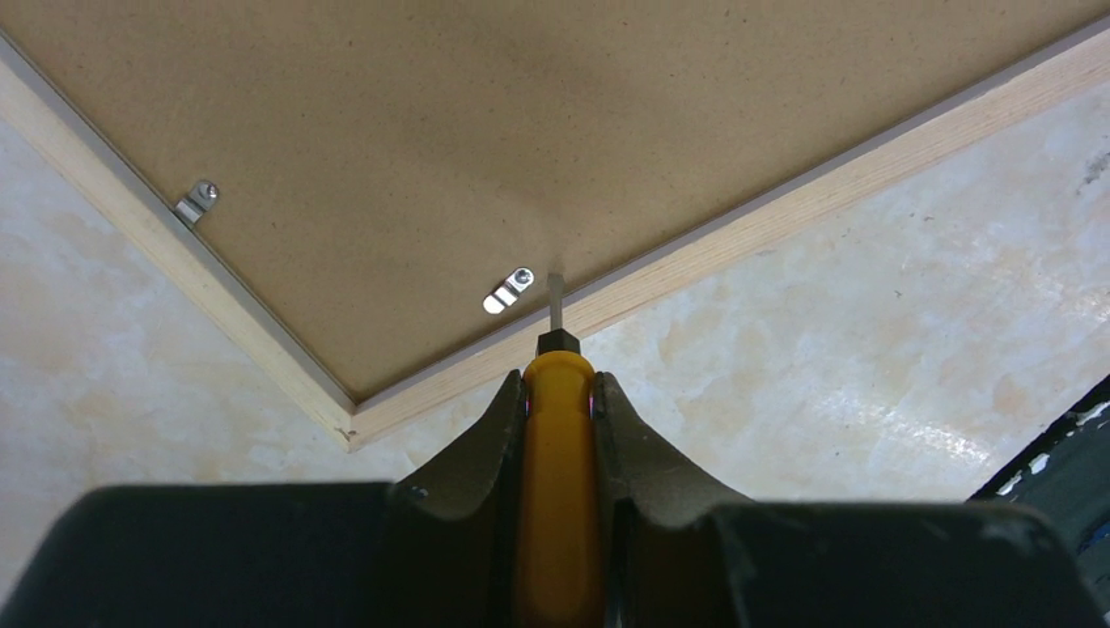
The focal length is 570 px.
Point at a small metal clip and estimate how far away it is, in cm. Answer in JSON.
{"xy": [503, 297], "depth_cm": 20.9}
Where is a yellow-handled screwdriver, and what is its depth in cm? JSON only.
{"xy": [556, 588], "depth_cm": 8.5}
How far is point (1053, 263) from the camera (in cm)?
21.3
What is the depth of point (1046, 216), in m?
0.20
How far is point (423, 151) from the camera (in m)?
0.18
